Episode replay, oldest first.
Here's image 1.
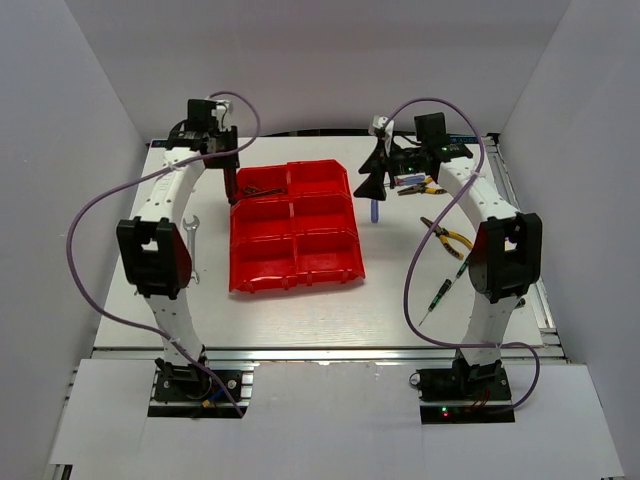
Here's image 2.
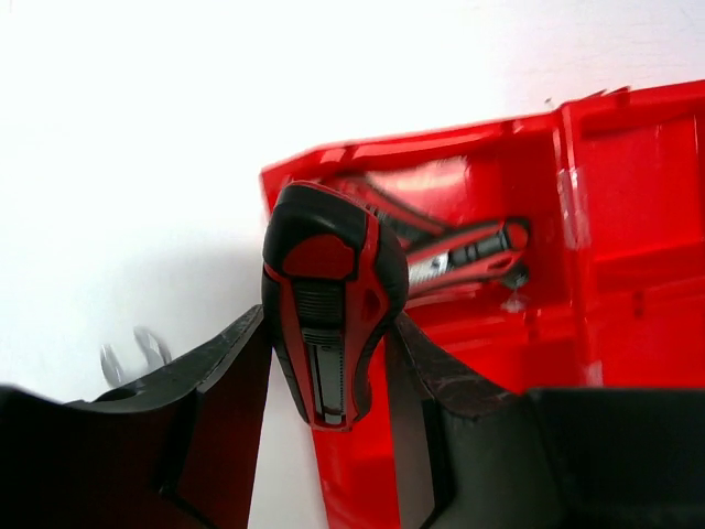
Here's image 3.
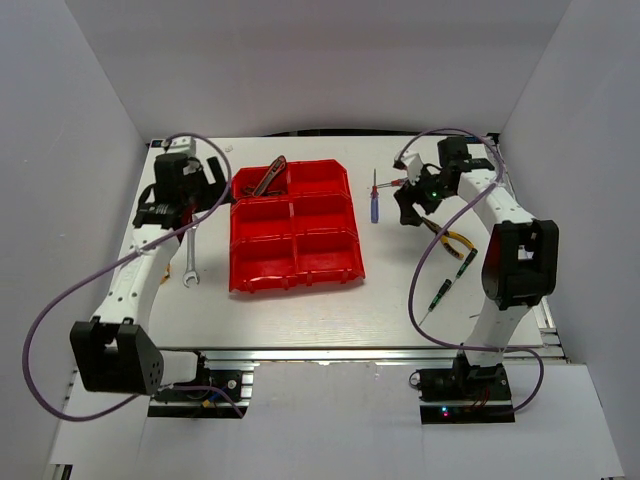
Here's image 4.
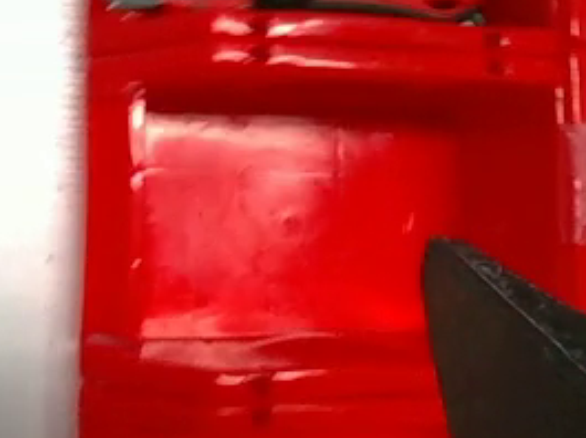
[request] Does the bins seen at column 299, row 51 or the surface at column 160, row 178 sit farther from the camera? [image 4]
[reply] the surface at column 160, row 178
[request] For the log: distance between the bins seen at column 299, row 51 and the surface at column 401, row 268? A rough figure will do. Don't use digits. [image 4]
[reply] thirteen centimetres
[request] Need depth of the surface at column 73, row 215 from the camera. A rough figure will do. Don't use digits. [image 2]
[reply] thirty centimetres
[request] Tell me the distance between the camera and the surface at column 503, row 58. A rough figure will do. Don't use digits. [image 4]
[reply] thirty-two centimetres
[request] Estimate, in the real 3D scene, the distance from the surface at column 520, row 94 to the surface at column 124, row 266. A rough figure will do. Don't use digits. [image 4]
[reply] sixteen centimetres
